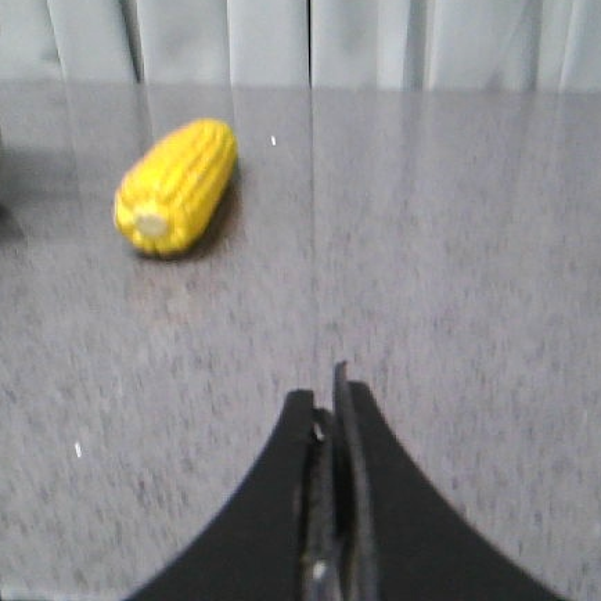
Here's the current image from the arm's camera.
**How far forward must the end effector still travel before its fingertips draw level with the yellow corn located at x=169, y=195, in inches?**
9.9

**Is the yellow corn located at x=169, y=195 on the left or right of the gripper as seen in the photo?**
left

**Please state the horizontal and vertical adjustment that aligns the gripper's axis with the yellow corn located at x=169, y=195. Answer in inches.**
left 3.3, down 1.1

